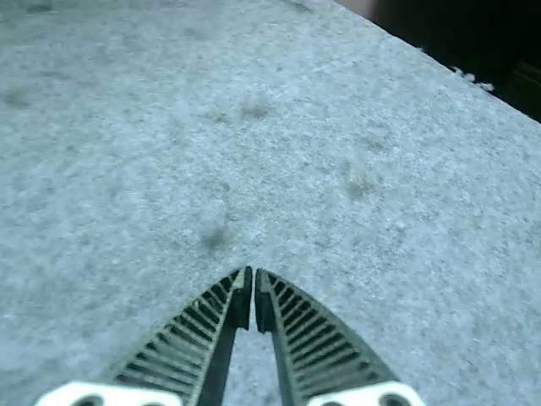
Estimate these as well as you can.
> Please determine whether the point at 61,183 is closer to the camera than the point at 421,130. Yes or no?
yes
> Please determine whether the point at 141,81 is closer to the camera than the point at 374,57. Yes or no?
yes
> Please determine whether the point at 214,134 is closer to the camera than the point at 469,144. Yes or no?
yes
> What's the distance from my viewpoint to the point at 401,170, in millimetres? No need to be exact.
about 265 mm
